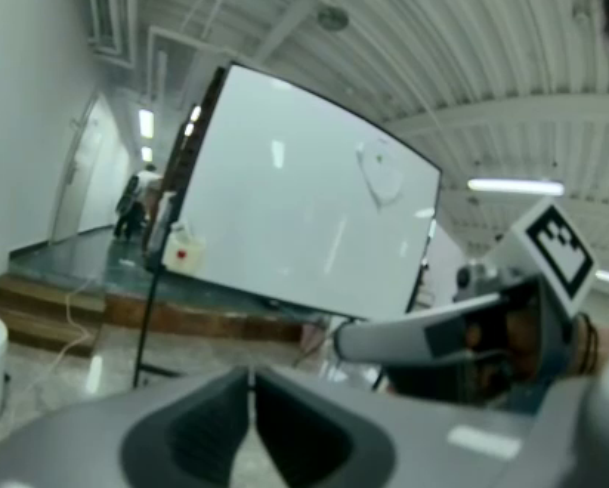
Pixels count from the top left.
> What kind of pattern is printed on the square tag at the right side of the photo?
Black-and-white blocky marker pattern
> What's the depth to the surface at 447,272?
That's 161.0 inches.
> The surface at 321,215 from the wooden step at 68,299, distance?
Somewhere around 73.4 inches.
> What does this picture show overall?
A tilted wide-angle view of an indoor room with a large whiteboard on a stand, a raised platform with wooden steps behind it, and gripper jaws in the foreground.
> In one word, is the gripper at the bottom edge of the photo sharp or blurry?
Blurry
